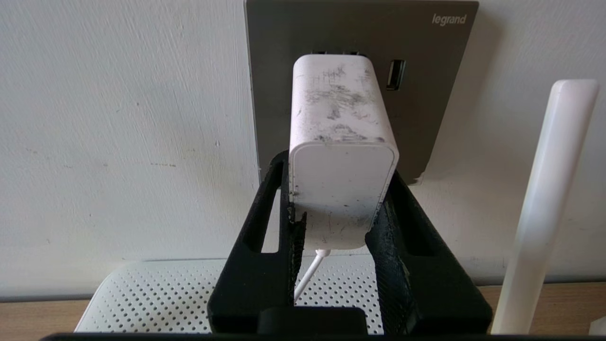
> Please give distance of the point at (406,319) from the point at (392,109).
(A) 3.7 inches (B) 2.1 inches (C) 6.3 inches (D) 1.3 inches
(A) 3.7 inches
> Let me know the depth of the point at (103,134).
(A) 15.2 inches (B) 5.9 inches (C) 9.4 inches (D) 24.6 inches
(B) 5.9 inches
> Is it more than 4 inches from the camera to the point at (181,140)?
(A) Yes (B) No
(A) Yes
> Checking: how far is the point at (392,109) from my camera right now?
(A) 2.7 inches (B) 5.4 inches
(B) 5.4 inches
> Please estimate how far the point at (306,166) lies from the point at (181,140).
(A) 6.6 inches (B) 12.3 inches (C) 23.0 inches (D) 3.5 inches
(D) 3.5 inches
> Of the point at (480,270) and the point at (201,295), which is a longer way from the camera?
(A) the point at (480,270) (B) the point at (201,295)
(A) the point at (480,270)
> need distance the point at (201,295) to the point at (103,134)
(A) 4.2 inches (B) 7.7 inches
(A) 4.2 inches
> Depth to the point at (306,166), please.
(A) 1.2 inches (B) 3.5 inches (C) 1.7 inches (D) 2.5 inches
(B) 3.5 inches
